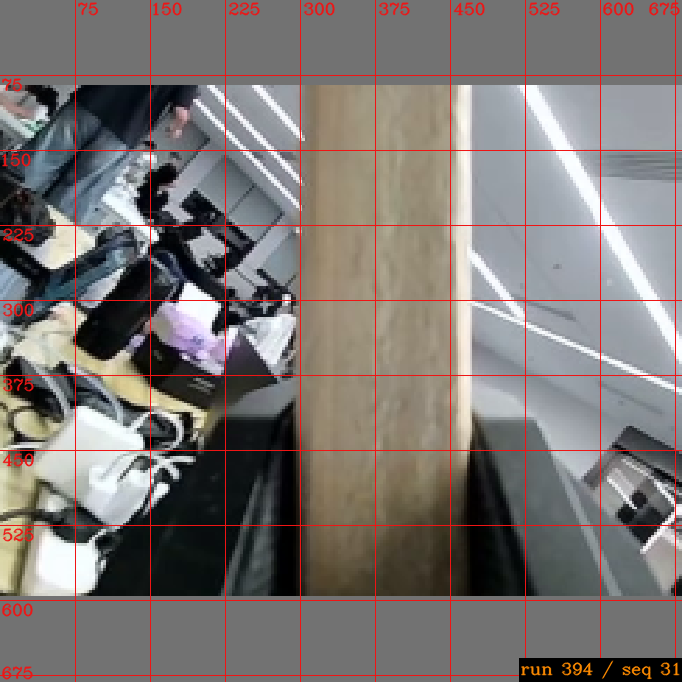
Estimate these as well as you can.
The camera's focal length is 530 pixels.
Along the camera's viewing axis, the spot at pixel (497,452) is 6.6 centimetres out.
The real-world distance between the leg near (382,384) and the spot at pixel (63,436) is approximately 55.3 centimetres.
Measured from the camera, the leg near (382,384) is 6.8 centimetres away.
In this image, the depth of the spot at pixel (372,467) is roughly 6.6 centimetres.
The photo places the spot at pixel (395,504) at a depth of 6.5 centimetres.
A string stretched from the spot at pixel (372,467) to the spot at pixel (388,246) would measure 2.9 centimetres.
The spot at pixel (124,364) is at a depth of 113.4 centimetres.
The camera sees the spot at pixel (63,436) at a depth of 53.8 centimetres.
